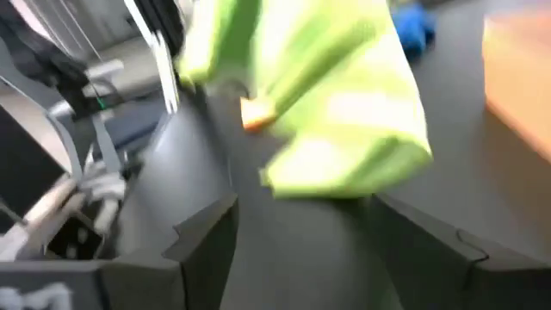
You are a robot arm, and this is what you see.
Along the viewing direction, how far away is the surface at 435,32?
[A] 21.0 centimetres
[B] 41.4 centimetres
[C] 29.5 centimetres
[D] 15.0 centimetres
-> B
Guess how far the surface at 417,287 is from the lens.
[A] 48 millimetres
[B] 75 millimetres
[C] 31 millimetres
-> B
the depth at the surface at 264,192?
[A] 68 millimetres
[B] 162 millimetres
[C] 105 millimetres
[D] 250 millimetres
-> D
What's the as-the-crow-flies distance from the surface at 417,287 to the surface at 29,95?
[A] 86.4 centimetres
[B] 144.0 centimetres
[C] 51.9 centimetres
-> B
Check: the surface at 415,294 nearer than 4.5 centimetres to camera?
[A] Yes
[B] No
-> B
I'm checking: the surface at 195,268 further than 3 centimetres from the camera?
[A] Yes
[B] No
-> A
